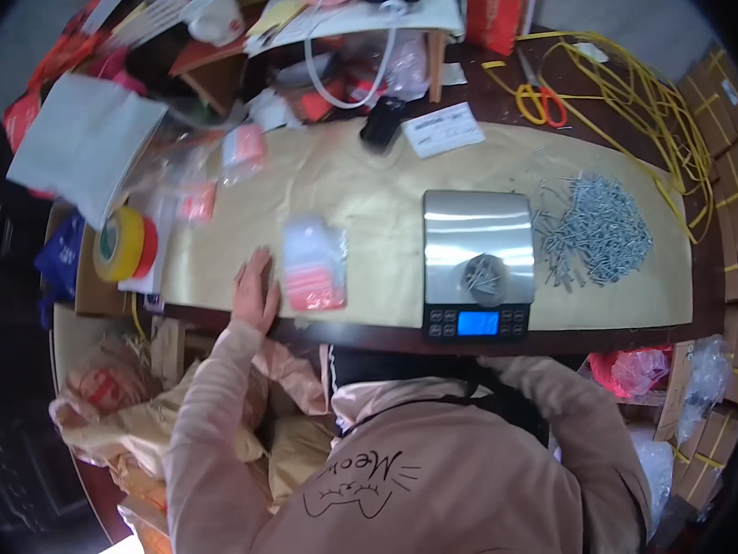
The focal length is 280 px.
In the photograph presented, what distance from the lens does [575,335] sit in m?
0.373

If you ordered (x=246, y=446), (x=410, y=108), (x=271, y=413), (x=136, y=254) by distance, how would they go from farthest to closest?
(x=271, y=413), (x=246, y=446), (x=410, y=108), (x=136, y=254)

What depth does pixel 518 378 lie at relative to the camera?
0.386m

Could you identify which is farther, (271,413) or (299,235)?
(271,413)

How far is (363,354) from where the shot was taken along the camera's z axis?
51.7cm

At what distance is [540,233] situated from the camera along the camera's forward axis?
395mm

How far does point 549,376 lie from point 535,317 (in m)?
0.095

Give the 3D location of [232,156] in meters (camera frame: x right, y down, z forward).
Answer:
(-0.259, -0.232, 0.462)

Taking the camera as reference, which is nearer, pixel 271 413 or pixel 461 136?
pixel 461 136

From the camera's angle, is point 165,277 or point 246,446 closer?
point 165,277

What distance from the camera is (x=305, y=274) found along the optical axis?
1.370 ft

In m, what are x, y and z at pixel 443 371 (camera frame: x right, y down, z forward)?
(0.129, 0.161, 0.459)

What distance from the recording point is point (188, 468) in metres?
0.203

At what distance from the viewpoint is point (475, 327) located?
387 mm

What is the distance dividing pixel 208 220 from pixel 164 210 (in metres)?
0.100

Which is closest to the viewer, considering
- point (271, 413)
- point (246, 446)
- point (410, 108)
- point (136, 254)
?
point (136, 254)

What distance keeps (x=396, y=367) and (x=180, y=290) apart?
443 millimetres

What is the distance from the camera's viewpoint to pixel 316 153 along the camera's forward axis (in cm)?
46.3

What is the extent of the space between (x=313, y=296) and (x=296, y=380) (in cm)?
28.0

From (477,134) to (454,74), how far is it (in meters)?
0.149

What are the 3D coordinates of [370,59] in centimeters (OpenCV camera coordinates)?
(1.0, -43.5, 44.7)

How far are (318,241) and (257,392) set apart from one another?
25.46 inches

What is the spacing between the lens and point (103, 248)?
0.365m
